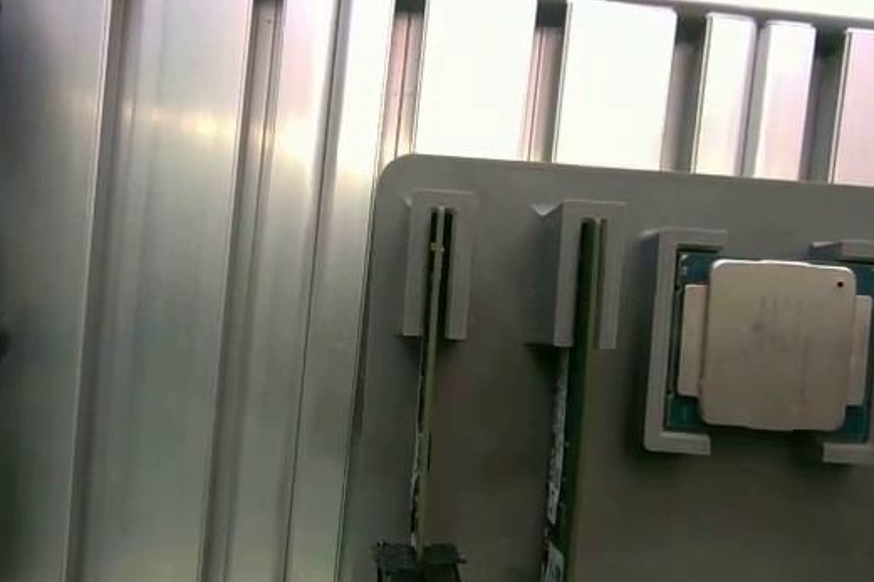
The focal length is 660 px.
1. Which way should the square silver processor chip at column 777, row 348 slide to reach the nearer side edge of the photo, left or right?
right
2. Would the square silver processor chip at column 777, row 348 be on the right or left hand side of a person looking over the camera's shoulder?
right
